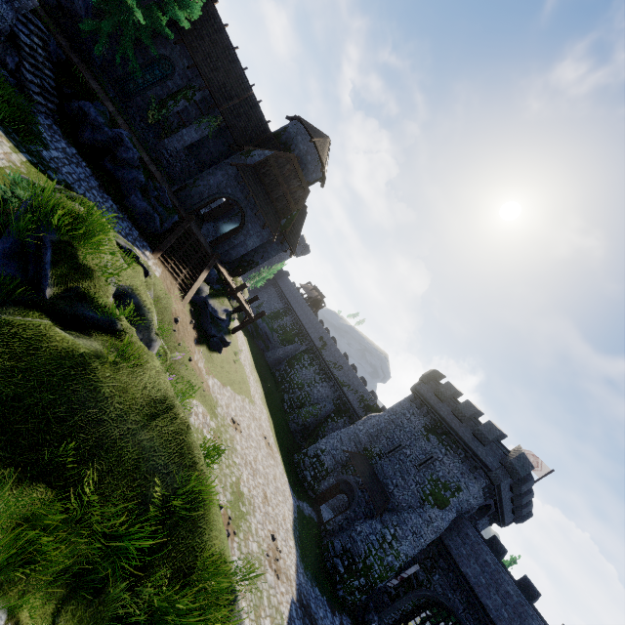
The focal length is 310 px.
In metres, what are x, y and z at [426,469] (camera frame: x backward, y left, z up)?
(-26.33, -9.59, -13.21)

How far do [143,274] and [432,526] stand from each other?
26.0m

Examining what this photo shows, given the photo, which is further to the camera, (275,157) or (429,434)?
(429,434)

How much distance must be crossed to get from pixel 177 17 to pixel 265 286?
173ft

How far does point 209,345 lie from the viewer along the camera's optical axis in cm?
2336

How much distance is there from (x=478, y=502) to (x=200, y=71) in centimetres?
3847

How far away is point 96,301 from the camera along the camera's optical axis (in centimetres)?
630

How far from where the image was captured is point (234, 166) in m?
22.3

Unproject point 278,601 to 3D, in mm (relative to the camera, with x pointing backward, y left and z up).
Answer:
(-13742, 1482, -12690)

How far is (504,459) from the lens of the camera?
2400cm

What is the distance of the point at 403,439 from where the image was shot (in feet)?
94.8

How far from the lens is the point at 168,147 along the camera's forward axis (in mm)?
22812

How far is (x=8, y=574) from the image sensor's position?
3.41 meters

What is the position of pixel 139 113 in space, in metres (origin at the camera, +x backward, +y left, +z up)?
(-21.39, 11.87, 13.60)

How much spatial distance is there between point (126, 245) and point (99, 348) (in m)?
8.95

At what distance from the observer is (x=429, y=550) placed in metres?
25.0

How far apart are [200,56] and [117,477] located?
85.3ft

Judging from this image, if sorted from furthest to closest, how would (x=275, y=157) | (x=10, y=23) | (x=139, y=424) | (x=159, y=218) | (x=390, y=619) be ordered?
(x=390, y=619), (x=275, y=157), (x=159, y=218), (x=10, y=23), (x=139, y=424)

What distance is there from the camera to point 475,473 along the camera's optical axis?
81.0 ft

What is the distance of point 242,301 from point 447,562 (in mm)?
25845

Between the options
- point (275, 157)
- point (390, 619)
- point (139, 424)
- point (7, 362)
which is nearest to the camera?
point (7, 362)

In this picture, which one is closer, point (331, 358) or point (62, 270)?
point (62, 270)

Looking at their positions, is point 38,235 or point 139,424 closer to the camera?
point 139,424
